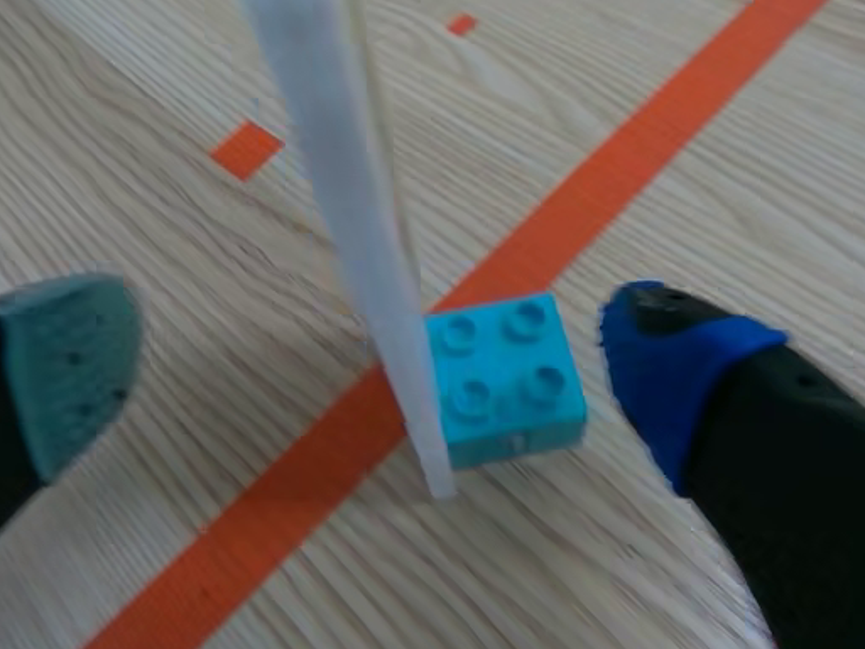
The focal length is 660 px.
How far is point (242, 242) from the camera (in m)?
0.203
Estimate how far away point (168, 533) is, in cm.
15.9
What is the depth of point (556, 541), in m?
0.147
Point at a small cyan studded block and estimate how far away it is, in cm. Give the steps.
Location: (505, 372)
Endpoints: (491, 302), (521, 453)
Apparent size = sqrt((521 - 491)^2 + (453 - 302)^2) = 154 px
Real size: about 3.4 cm
Depth = focal length * real size / apparent size = 660 * 3.4 / 154 = 14.6 cm
